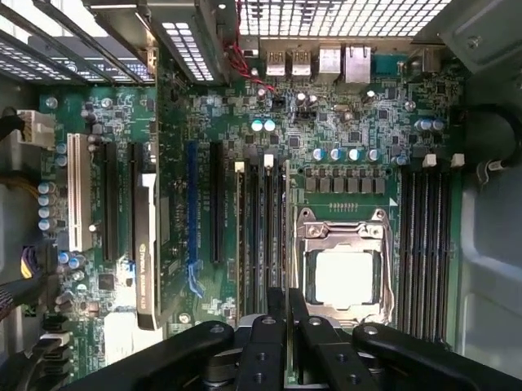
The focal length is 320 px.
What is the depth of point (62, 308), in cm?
23.9
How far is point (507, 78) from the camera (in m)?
0.197
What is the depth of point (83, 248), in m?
0.233
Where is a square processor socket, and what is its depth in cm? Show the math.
Location: (343, 266)
Edge pixels: (293, 267), (390, 267)
Span in the image = 390 - 293 = 97 px
Physical span ≈ 7.4 cm
Distance from the camera = focal length * physical span / span in the image = 320 * 7.4 / 97 = 24.4 cm
